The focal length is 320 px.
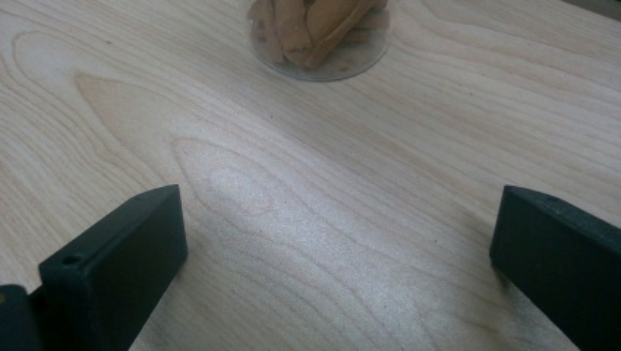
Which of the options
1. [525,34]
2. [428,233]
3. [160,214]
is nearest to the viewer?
[160,214]

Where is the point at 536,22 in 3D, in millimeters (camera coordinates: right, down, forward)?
(82, -56, 115)

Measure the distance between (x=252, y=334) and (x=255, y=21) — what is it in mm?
89

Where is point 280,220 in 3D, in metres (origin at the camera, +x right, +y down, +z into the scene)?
(-0.008, 0.011, 0.081)

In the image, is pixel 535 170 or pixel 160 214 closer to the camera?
pixel 160 214

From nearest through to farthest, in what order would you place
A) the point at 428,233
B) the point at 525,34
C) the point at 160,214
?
the point at 160,214 → the point at 428,233 → the point at 525,34

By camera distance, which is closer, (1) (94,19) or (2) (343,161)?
(2) (343,161)

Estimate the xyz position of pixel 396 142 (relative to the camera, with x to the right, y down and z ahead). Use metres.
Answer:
(0.025, -0.010, 0.091)

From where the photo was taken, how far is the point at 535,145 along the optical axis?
3.56 inches

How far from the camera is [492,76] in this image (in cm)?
10.3

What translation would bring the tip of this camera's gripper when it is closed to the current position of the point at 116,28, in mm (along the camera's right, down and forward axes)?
(-81, -62, 6)

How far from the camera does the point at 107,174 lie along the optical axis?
88 millimetres

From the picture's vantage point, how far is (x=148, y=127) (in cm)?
9.5

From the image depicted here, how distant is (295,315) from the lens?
0.070m

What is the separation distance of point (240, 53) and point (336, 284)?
0.082 meters

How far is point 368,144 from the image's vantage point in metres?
0.091

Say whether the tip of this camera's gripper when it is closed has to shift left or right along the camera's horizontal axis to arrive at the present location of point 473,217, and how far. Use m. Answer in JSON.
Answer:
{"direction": "right", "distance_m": 0.033}

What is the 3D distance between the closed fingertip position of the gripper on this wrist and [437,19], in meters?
0.074

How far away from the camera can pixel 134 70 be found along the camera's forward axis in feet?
0.349

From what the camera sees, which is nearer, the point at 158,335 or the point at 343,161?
the point at 158,335

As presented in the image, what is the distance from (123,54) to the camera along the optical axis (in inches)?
4.35

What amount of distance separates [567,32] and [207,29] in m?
0.129

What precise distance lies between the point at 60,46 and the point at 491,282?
15.6 centimetres

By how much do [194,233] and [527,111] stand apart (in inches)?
4.03

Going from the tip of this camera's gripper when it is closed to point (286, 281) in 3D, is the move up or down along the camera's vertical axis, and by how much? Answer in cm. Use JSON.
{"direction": "down", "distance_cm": 1.8}

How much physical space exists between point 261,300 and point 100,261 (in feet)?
0.126

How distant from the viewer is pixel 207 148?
91 mm
